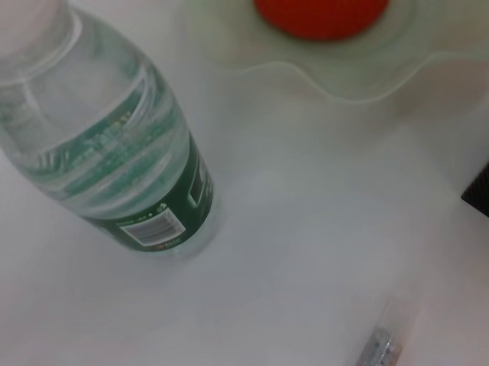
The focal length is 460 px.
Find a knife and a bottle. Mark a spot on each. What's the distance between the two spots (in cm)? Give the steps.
Knife: at (382, 346), depth ~ 21.4 cm
Bottle: at (115, 152), depth ~ 15.3 cm
Difference across the image ~ 13.5 cm
Depth difference = 21.4 - 15.3 = 6.1 cm
Total distance = sqrt(difference across the image**2 + depth difference**2) = sqrt(13.5**2 + 6.1**2) = 14.8 cm
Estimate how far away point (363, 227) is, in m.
0.25
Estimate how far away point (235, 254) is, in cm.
24.8
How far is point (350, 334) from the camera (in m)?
0.23
